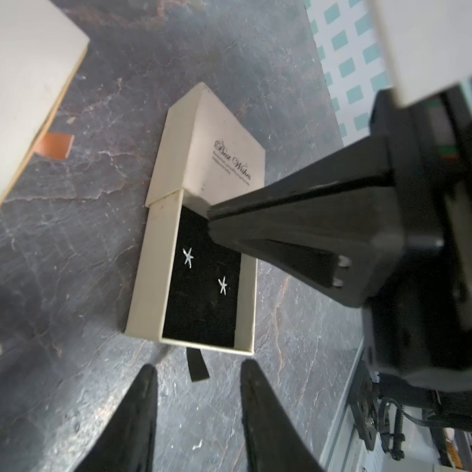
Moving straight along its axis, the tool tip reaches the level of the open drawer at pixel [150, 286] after 1.8 in.
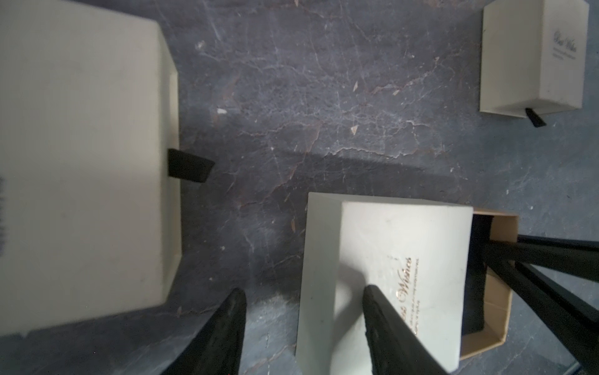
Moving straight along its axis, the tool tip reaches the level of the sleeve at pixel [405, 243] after 0.7 in.
